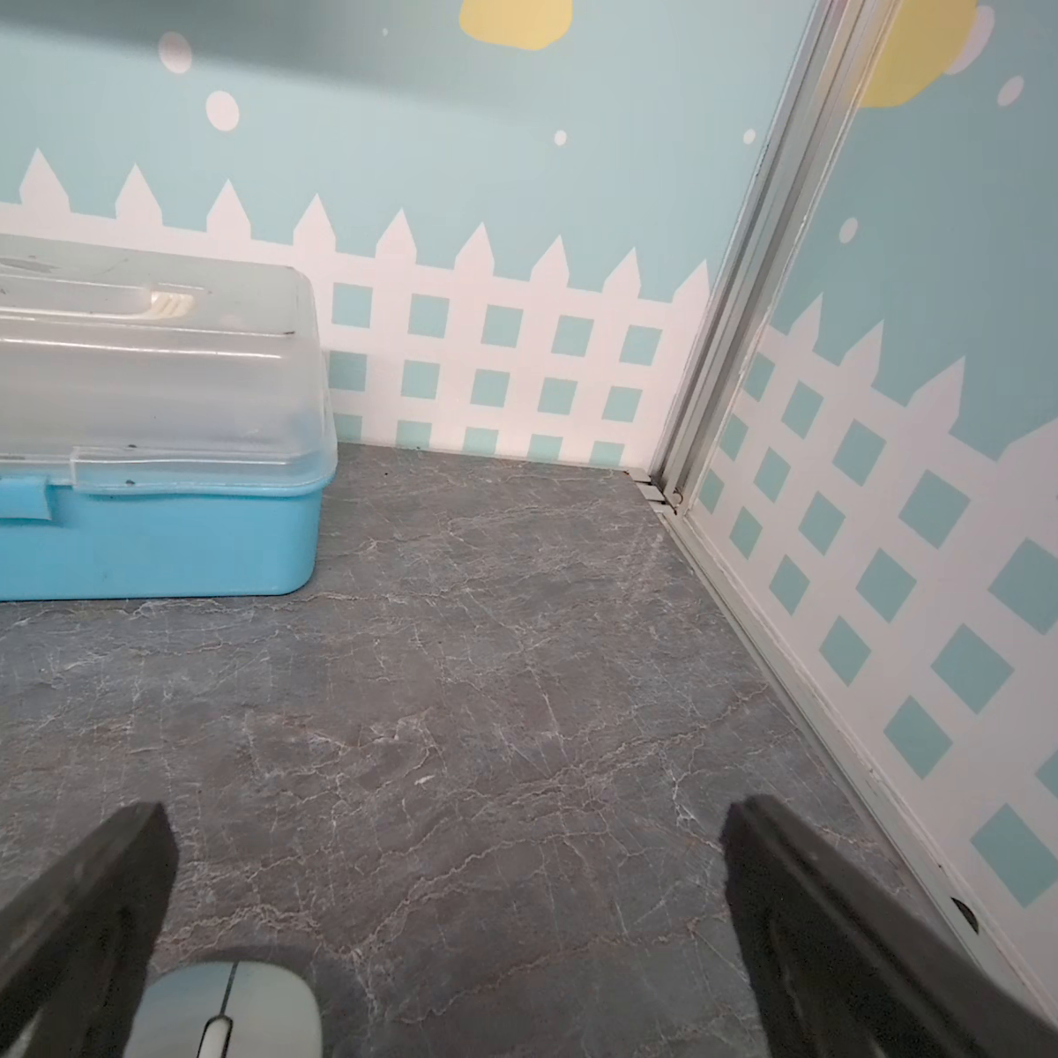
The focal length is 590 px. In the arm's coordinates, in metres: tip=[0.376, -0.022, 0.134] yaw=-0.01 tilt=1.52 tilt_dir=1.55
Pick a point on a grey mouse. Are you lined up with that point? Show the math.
Grey mouse: at (222, 1008)
Where the gripper would land, going straight down: below the picture
Offset right in the picture ≈ -0.048 m
Offset up in the picture ≈ 0.020 m
Picture right, in the arm's axes = (cos(yaw), sin(yaw)) = (cos(-0.01), sin(-0.01)) = (1.000, -0.010)
Picture up, in the arm's axes = (-sin(yaw), cos(yaw)) = (0.010, 1.000)
Move = offset right · picture right + offset up · picture up = -0.048 · (1.000, -0.010) + 0.020 · (0.010, 1.000) = (-0.048, 0.020) m
Goal = tip + move = (0.376, -0.022) + (-0.048, 0.020) = (0.328, -0.002) m
Length of the move = √((-0.048)² + 0.020²) = 0.052 m
Lined up (within 0.02 m)? 0.052 ≥ 0.02, so no
